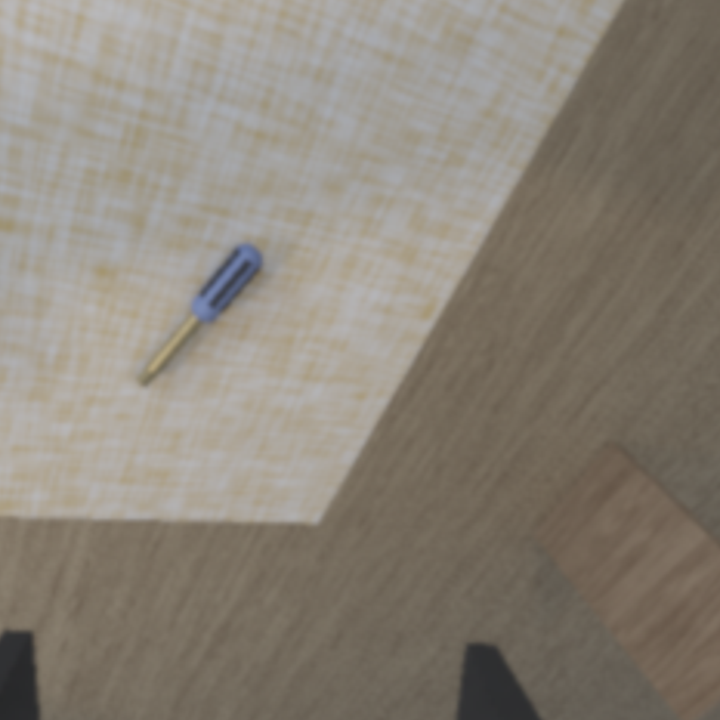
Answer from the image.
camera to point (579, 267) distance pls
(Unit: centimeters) 150.3 centimeters or so.
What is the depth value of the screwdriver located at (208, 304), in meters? It's 0.352 meters away.
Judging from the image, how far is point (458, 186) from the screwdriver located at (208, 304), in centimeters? Just about 15.0 centimeters.
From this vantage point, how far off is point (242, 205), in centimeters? Roughly 34.7 centimeters.
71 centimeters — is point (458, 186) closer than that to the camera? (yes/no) Yes
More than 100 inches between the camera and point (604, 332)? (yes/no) No
